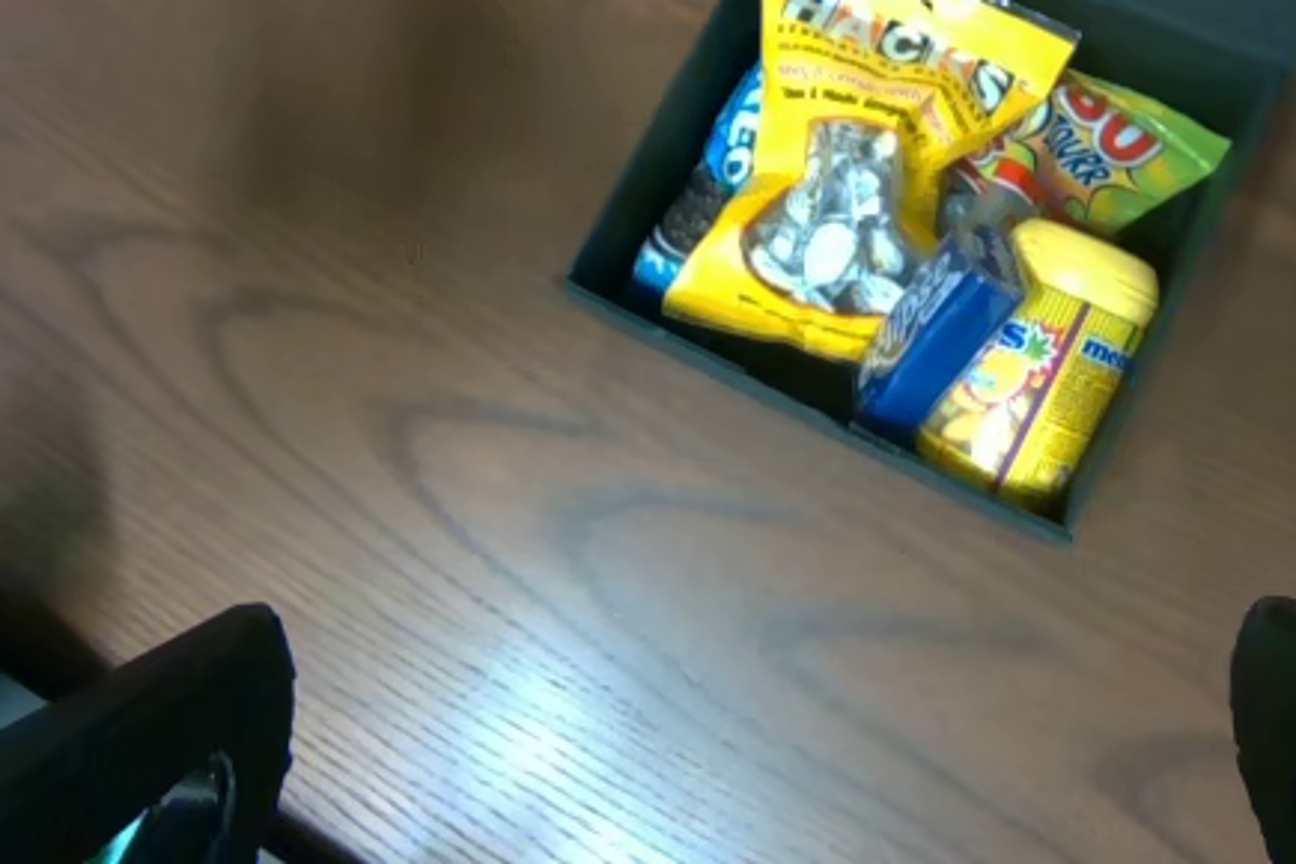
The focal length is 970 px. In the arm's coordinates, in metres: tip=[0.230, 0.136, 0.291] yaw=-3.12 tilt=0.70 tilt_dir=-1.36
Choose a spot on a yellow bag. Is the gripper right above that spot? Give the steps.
Yellow bag: pixel (913, 64)
Going straight down, the gripper lands at: (872, 605)
Error right in the image ~ 0.022 m
Error up in the image ~ 0.192 m
Image right, in the arm's axes = (cos(yaw), sin(yaw)) = (cos(-3.12), sin(-3.12)) = (-1.000, -0.022)
Image up, in the arm's axes = (-sin(yaw), cos(yaw)) = (0.022, -1.000)
Move = error right * image right + error up * image up = 0.022 * (-1.000, -0.022) + 0.192 * (0.022, -1.000) = (-0.018, -0.192) m
New position = tip + move = (0.230, 0.136) + (-0.018, -0.192) = (0.212, -0.056) m
Length of the move = sqrt((-0.018)**2 + (-0.192)**2) = 0.193 m
Lined up (within 0.02 m)? 0.193 >= 0.02, so no
